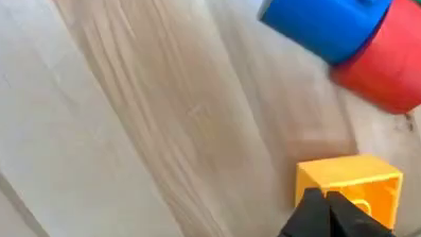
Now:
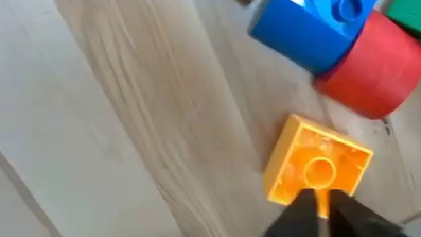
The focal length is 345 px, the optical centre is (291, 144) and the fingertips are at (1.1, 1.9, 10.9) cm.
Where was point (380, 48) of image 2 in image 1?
[405, 34]
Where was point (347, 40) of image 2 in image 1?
[370, 25]
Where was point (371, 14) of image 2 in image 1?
out of view
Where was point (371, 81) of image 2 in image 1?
[395, 71]
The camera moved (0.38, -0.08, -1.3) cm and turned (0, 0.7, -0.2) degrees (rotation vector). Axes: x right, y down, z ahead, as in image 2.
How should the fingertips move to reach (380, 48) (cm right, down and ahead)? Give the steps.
In image 1: (405, 34)
Lens distortion: small
With the camera's turn undone = (405, 34) rotated by (0, -0.7, 0.2) degrees = (401, 35)
Disparity in x = 401 - 380 = 21 px
Pixels from centre = 401 - 291 = 110 px
Depth = (focal length × move right - pixels from centre × move ahead) / disparity = (345 × 0.38 - 110 × (-1.3)) / 21 = (131.1 - (-143)) / 21 = 274.1 / 21 = 13.1 cm
Right of the camera = (x - centre x) × depth / focal length = (380 - 291) × 13.1 / 345 = 3.4 cm
Down from the camera = (y - centre y) × depth / focal length = (48 - 144) × 13.1 / 345 = -3.6 cm
Offset = (right, down, depth) - fingertips = (3.4, -3.6, 13.1) - (1.1, 1.9, 10.9) = (2.3, -5.5, 2.2) cm
Between the fingers? no
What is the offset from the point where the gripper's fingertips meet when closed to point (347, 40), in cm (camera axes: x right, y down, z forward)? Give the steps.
In image 1: (370, 25)
Lens distortion: small
With the camera's turn undone = (370, 25) rotated by (0, -0.7, 0.2) degrees = (366, 26)
Disparity in x = 366 - 347 = 19 px
Pixels from centre = 366 - 291 = 75 px
Depth = (focal length × move right - pixels from centre × move ahead) / disparity = (345 × 0.38 - 75 × (-1.3)) / 19 = (131.1 - (-97.5)) / 19 = 228.6 / 19 = 12.0 cm
Right of the camera = (x - centre x) × depth / focal length = (347 - 291) × 12.0 / 345 = 1.9 cm
Down from the camera = (y - centre y) × depth / focal length = (40 - 144) × 12.0 / 345 = -3.6 cm
Offset = (right, down, depth) - fingertips = (1.9, -3.6, 12.0) - (1.1, 1.9, 10.9) = (0.8, -5.5, 1.1) cm
Between the fingers? no
